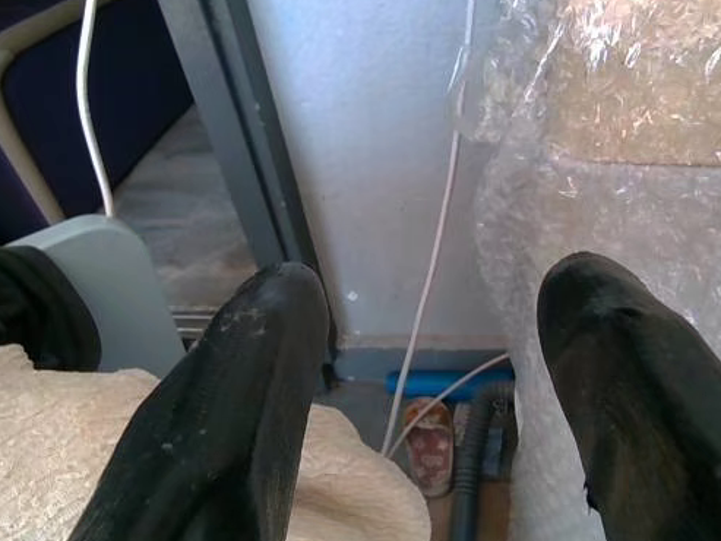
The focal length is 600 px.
Work out how far the textured beige towel at 16,465 is from the camera's viewpoint. Give it in cm. Round it.
About 19 cm.
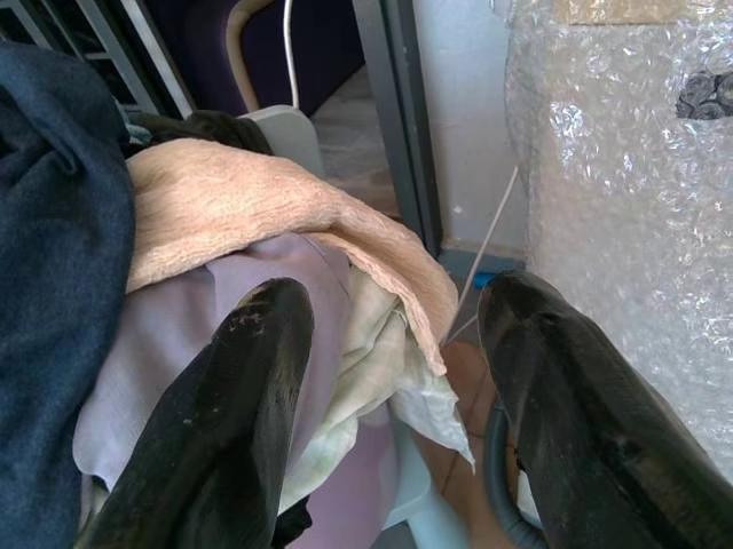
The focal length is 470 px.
Work out how far pixel 95,295 is from the camera's viewpoint. Give it in cm. Round it.
About 17 cm.
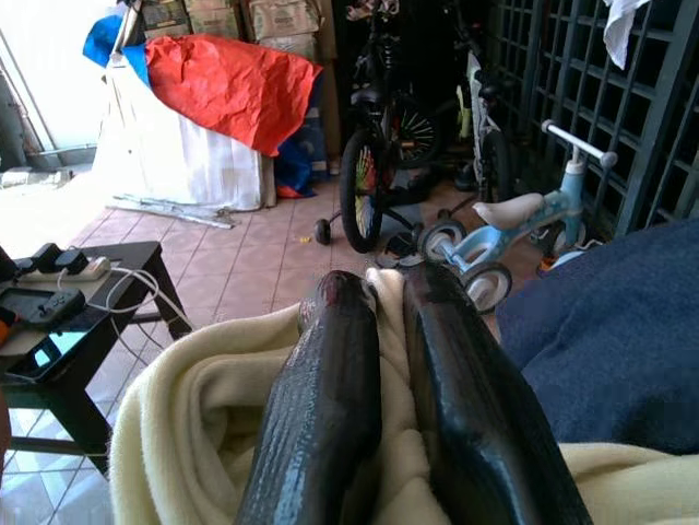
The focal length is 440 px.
Work out how far the fluffy cream terry-cloth towel at 218,438 is from the camera's viewpoint. Give it in cm. Round it.
About 7 cm.
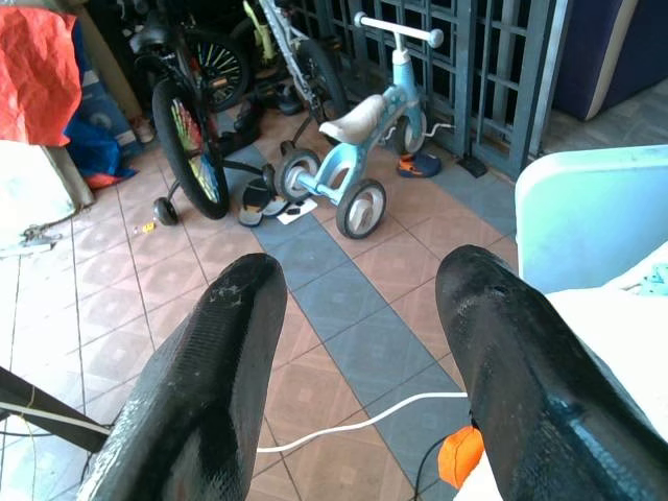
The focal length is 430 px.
Work out how far the tiled floor at 334,314 is from the camera's viewpoint. Give it in cm. Round it.
About 109 cm.
